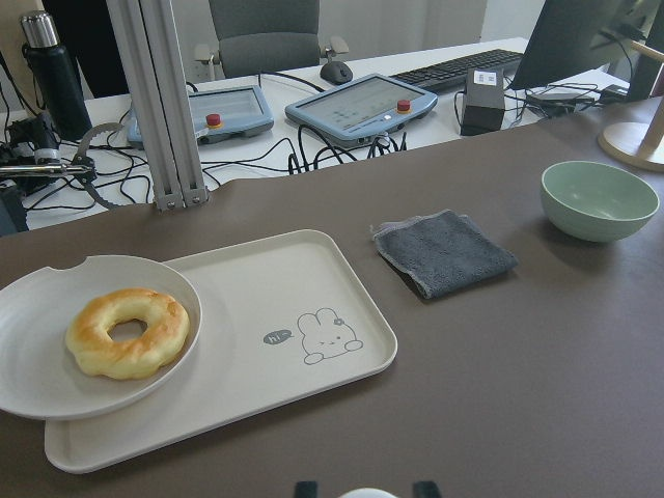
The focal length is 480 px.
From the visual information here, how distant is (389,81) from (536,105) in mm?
349

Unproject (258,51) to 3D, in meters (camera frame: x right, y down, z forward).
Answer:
(-0.303, -0.823, 1.983)

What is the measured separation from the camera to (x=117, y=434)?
1.288 feet

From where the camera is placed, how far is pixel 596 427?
0.404 m

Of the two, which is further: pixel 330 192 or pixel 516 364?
pixel 330 192

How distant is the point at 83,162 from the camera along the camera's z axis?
77.3cm

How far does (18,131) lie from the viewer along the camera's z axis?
84.2cm

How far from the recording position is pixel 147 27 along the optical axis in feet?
1.639

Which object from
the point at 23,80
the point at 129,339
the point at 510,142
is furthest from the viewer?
the point at 23,80

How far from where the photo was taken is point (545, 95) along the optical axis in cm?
114.0

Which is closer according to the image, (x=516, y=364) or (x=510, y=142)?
(x=516, y=364)

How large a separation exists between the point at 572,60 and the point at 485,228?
0.507m

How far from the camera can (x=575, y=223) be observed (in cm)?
56.1

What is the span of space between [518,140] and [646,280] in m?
0.339

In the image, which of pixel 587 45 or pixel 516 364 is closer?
pixel 516 364

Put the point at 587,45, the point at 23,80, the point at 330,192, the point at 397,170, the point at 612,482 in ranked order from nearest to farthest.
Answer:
the point at 612,482
the point at 330,192
the point at 397,170
the point at 587,45
the point at 23,80

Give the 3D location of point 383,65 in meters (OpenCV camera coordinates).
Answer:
(0.143, -0.523, 1.358)

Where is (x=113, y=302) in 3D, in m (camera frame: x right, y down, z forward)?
(-0.208, 0.048, 0.459)

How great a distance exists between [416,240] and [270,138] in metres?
0.546

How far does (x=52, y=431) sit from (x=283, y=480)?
0.192m

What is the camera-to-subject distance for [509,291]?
0.527 metres

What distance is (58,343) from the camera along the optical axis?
44.7 cm

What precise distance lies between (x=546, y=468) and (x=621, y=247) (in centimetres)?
33.1
